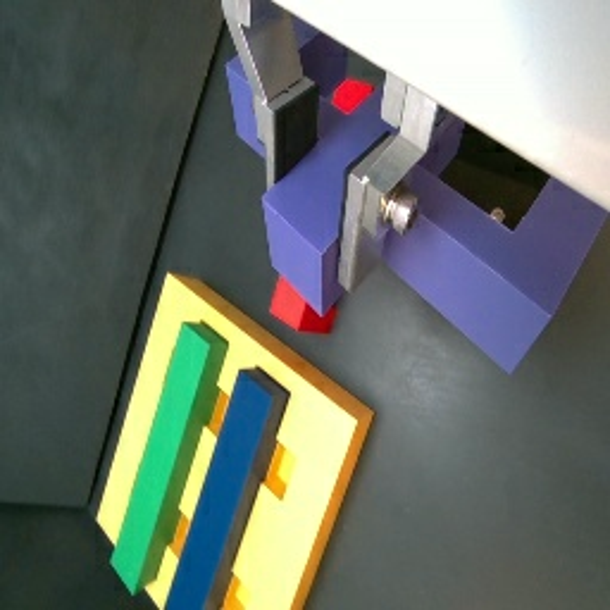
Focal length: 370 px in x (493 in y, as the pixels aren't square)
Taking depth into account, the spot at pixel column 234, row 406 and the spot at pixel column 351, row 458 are 10.5cm apart.
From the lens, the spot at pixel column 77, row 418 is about 47.5cm away.
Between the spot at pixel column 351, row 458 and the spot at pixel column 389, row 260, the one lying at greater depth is the spot at pixel column 351, row 458.
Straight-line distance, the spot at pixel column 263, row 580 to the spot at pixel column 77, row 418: 30.4cm.
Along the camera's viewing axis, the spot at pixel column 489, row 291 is 13.2cm out.
